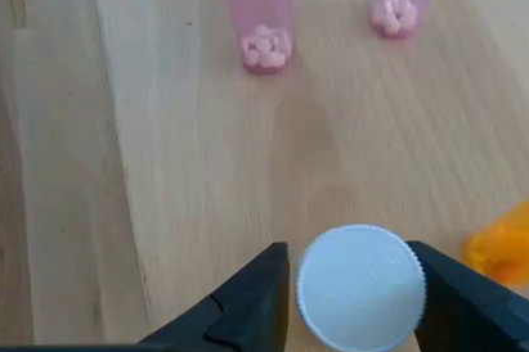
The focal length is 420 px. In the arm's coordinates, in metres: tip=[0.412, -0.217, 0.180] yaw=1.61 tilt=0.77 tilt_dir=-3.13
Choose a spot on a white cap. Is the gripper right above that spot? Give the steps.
White cap: at (362, 290)
Going straight down, the gripper lands at: (354, 257)
Offset right in the picture ≈ -0.001 m
Offset up in the picture ≈ -0.012 m
Picture right, in the arm's axes = (cos(yaw), sin(yaw)) = (cos(1.61), sin(1.61)) = (-0.039, 0.999)
Picture up, in the arm's axes = (-sin(yaw), cos(yaw)) = (-0.999, -0.039)
Move = offset right × picture right + offset up × picture up = -0.001 × (-0.039, 0.999) + (-0.012) × (-0.999, -0.039) = (0.012, -0.001) m
New position = tip + move = (0.412, -0.217) + (0.012, -0.001) = (0.424, -0.218) m
Distance to move = √(0.012² + (-0.001)²) = 0.012 m
Lined up (within 0.02 m)? 0.012 < 0.02, so yes
